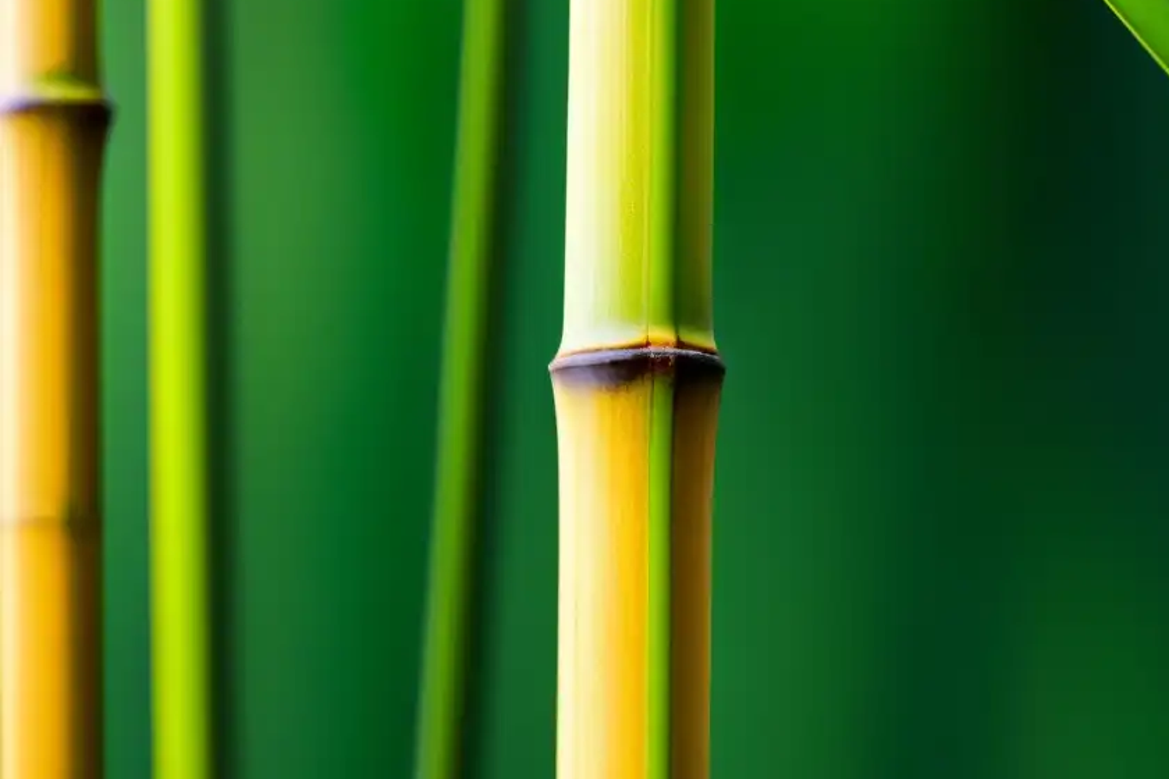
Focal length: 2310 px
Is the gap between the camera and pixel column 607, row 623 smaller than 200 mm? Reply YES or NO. NO
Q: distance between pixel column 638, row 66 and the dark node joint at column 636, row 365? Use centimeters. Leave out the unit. 4.5
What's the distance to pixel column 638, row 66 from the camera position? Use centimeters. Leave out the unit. 34.8
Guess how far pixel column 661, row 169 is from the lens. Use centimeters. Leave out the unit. 34.7
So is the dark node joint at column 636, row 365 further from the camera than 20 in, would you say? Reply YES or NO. NO
